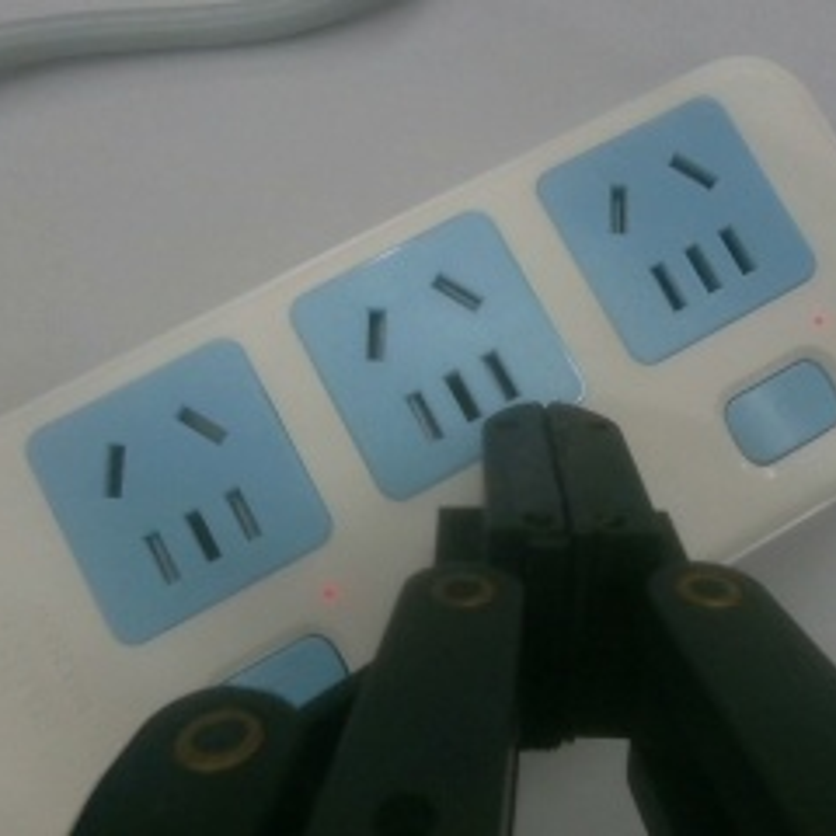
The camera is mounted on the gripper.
> How long do you think the switch is? No need to be exact. Reply in plain English.
About 0.02 m, I think.
> will need to grip the switch, how wide is it
No need to be exact. Reply in plain English.
roughly 0.01 m
